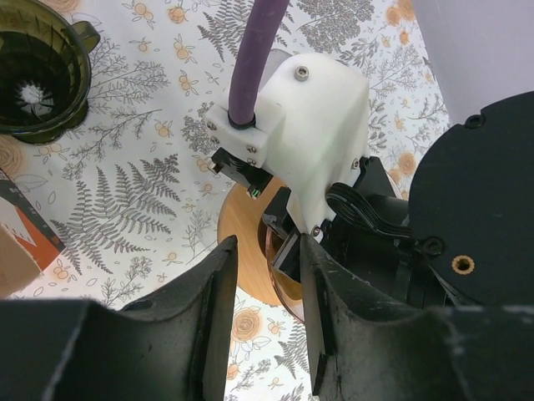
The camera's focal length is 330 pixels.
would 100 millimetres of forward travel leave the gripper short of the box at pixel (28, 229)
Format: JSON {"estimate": false}
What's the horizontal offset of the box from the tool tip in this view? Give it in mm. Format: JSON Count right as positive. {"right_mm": -190}
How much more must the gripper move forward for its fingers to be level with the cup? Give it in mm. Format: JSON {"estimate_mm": 198}
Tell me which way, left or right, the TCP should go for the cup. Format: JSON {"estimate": "left"}
